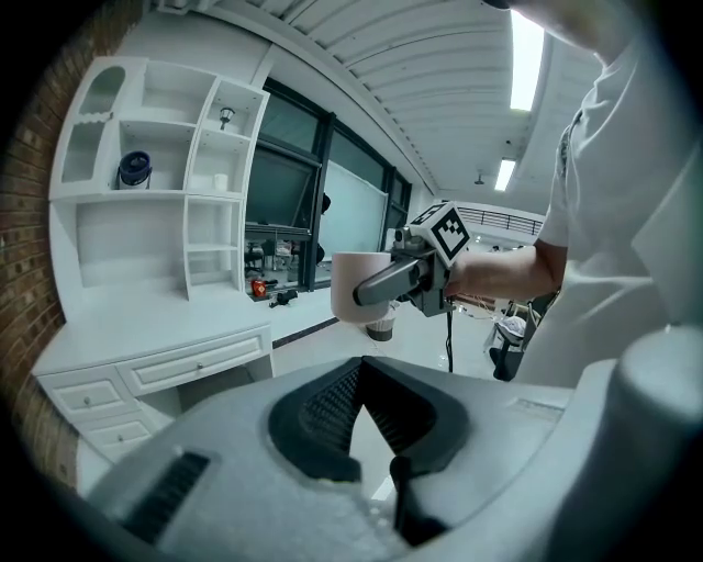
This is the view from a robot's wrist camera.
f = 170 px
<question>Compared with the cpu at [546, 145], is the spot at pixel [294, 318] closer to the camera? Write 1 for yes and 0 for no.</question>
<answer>No cpu in view, so I can't say.</answer>
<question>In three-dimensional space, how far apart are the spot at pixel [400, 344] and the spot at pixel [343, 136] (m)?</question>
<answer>Just about 2.82 metres.</answer>
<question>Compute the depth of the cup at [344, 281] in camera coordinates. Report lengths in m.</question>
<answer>It's roughly 0.21 metres from the lens.</answer>
